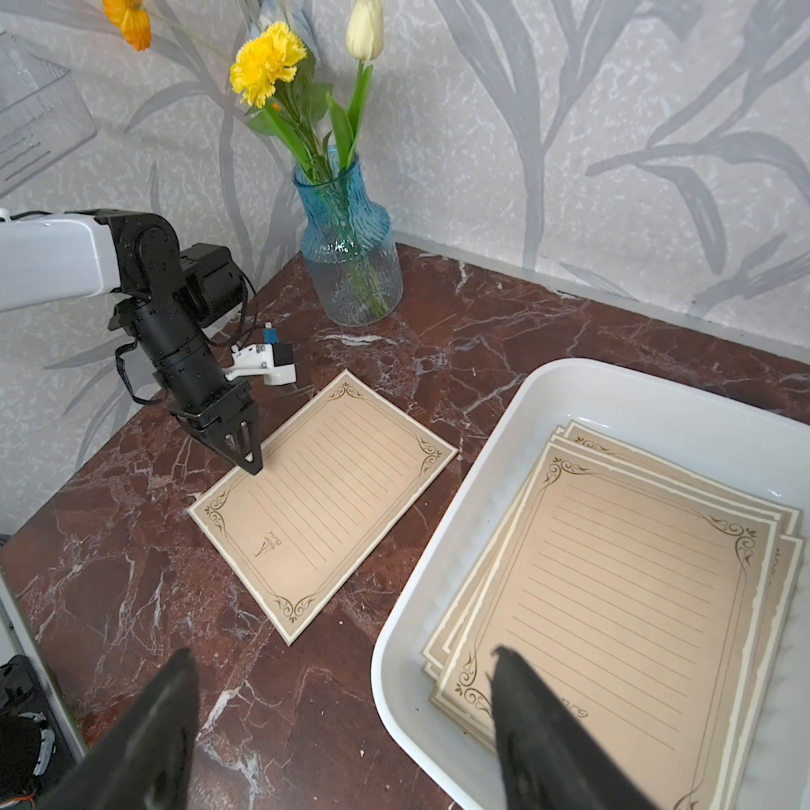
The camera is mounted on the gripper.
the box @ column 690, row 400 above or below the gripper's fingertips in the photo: above
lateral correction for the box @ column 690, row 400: right
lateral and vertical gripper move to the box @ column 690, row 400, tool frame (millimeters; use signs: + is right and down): (300, 83)
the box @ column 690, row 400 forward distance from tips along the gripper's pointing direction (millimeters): 296
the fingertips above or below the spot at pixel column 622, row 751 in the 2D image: above
